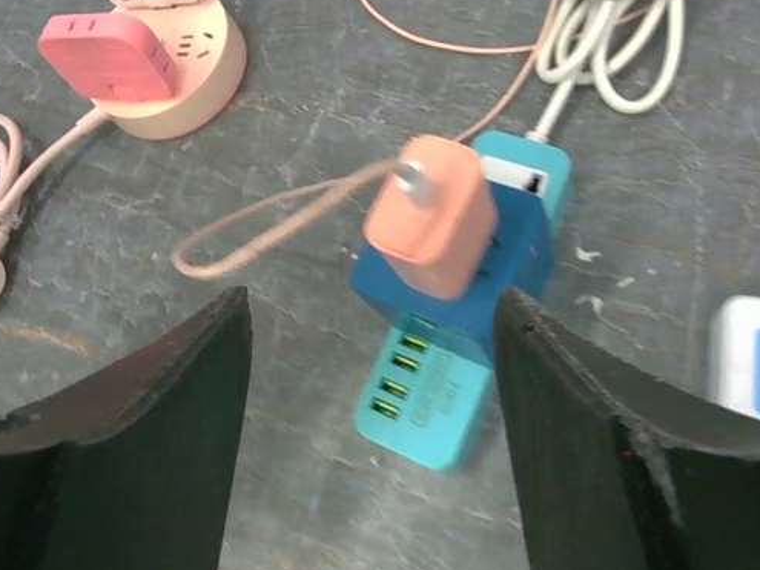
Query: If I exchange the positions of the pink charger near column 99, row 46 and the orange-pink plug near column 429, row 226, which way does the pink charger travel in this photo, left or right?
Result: Right.
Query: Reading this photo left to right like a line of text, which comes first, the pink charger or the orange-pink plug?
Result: The pink charger.
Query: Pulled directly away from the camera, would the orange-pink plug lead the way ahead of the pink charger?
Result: No.
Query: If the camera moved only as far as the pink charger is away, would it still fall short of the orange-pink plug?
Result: No.
